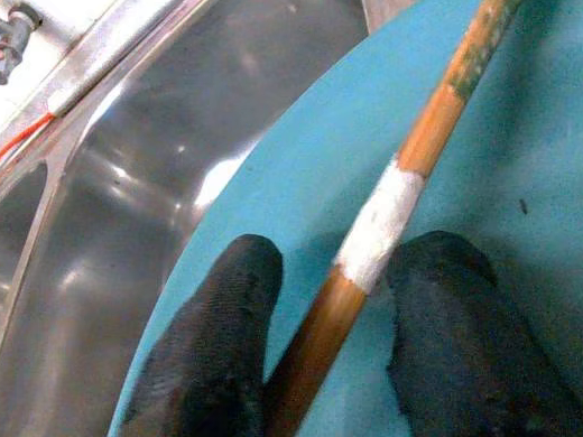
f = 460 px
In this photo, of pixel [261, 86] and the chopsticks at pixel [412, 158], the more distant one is pixel [261, 86].
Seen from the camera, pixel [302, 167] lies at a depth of 0.13 m.
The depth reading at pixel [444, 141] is 0.09 m.
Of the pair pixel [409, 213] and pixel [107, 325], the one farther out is pixel [107, 325].
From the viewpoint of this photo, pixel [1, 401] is 0.35 m away.
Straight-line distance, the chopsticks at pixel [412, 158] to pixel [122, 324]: 0.41 m.
